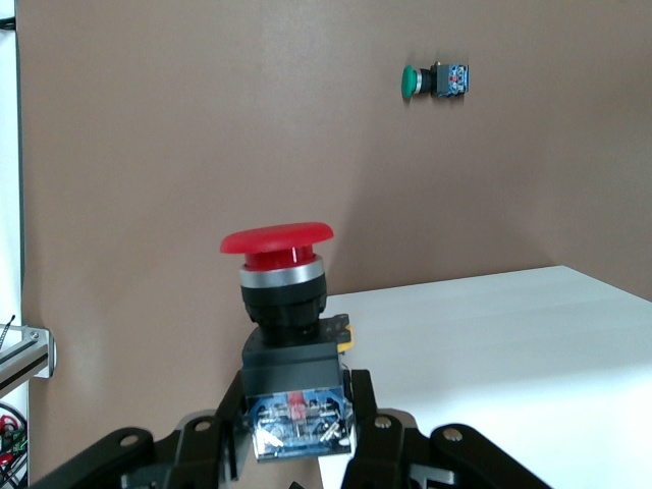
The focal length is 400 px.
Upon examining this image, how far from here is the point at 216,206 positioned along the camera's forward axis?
55.2 centimetres

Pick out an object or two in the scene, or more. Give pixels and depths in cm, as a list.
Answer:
- red button [278,239]: 12.9 cm
- green button [414,78]: 48.8 cm

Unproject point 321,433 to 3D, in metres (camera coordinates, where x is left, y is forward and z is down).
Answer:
(0.002, 0.131, 0.063)

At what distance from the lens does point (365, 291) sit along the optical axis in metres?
0.568

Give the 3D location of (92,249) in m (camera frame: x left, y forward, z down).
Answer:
(0.341, 0.566, 0.004)

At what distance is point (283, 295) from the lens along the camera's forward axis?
0.128 meters

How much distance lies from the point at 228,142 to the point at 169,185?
0.104 metres

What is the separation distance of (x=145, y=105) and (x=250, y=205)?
0.191 metres

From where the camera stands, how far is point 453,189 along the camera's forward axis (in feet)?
1.787

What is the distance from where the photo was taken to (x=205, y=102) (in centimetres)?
52.3

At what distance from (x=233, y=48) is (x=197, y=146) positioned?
0.136 metres

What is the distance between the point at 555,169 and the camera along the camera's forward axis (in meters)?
0.538

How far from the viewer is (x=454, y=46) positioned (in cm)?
50.6

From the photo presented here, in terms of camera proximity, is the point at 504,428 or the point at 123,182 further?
the point at 123,182

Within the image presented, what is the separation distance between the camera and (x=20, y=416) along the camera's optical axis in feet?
2.050

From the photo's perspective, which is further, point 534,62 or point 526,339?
point 534,62
